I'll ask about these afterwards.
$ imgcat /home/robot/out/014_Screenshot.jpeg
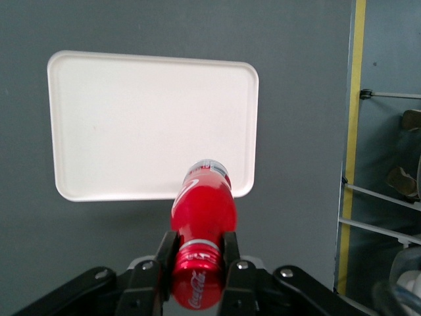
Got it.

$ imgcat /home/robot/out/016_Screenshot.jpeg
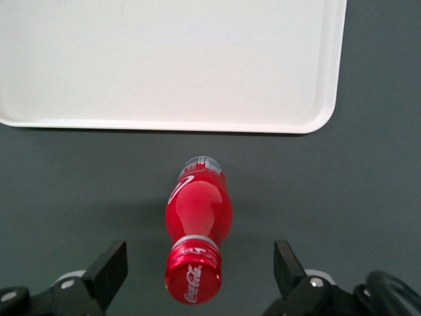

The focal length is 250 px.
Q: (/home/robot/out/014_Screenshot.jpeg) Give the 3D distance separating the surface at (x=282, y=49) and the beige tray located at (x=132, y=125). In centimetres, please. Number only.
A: 33.1
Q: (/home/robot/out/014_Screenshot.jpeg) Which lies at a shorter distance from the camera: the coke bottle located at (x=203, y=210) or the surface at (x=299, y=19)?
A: coke bottle located at (x=203, y=210)
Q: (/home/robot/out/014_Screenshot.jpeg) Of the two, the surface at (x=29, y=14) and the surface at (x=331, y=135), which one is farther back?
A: surface at (x=331, y=135)
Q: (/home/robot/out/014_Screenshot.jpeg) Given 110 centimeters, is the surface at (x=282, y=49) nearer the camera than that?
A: yes
